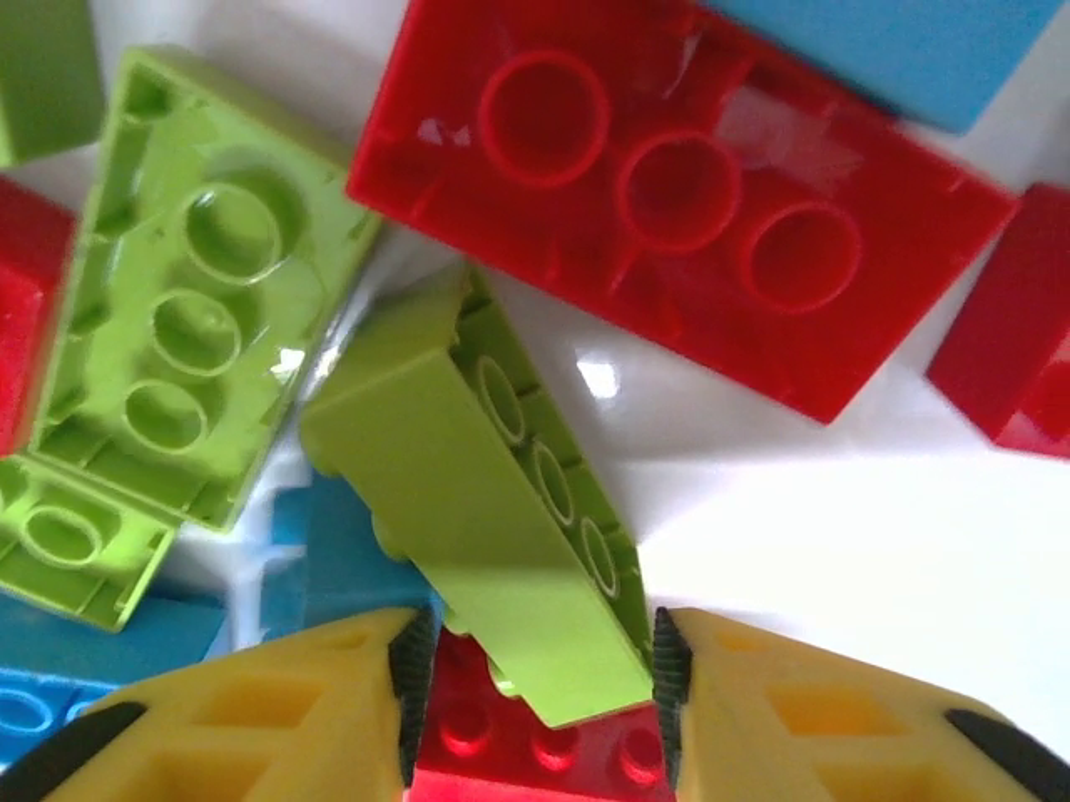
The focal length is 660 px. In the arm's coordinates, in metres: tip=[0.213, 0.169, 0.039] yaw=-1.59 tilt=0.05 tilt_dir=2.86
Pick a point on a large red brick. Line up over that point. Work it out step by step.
Large red brick: pixel (686, 216)
Going straight down, the gripper lands at: (541, 635)
Offset right in the picture ≈ 0.015 m
Offset up in the picture ≈ 0.058 m
Picture right, in the arm's axes = (cos(yaw), sin(yaw)) = (cos(-1.59), sin(-1.59)) = (-0.019, -1.000)
Picture up, in the arm's axes = (-sin(yaw), cos(yaw)) = (1.000, -0.019)
Move = offset right × picture right + offset up × picture up = 0.015 × (-0.019, -1.000) + 0.058 × (1.000, -0.019) = (0.058, -0.016) m
Goal = tip + move = (0.213, 0.169) + (0.058, -0.016) = (0.271, 0.153) m
Length of the move = √(0.058² + (-0.016)²) = 0.060 m
Lined up already (within 0.02 m)? 0.060 ≥ 0.02, so no
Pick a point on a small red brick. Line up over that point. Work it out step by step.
Small red brick: pixel (535, 746)
Going straight down, the gripper lands at: (541, 635)
Offset right in the picture ≈ -0.001 m
Offset up in the picture ≈ -0.034 m
Picture right, in the arm's axes = (cos(yaw), sin(yaw)) = (cos(-1.59), sin(-1.59)) = (-0.019, -1.000)
Picture up, in the arm's axes = (-sin(yaw), cos(yaw)) = (1.000, -0.019)
Move = offset right × picture right + offset up × picture up = -0.001 × (-0.019, -1.000) + (-0.034) × (1.000, -0.019) = (-0.034, 0.002) m
Goal = tip + move = (0.213, 0.169) + (-0.034, 0.002) = (0.179, 0.171) m
Length of the move = √((-0.034)² + 0.002²) = 0.034 m
Lined up already (within 0.02 m)? 0.034 ≥ 0.02, so no
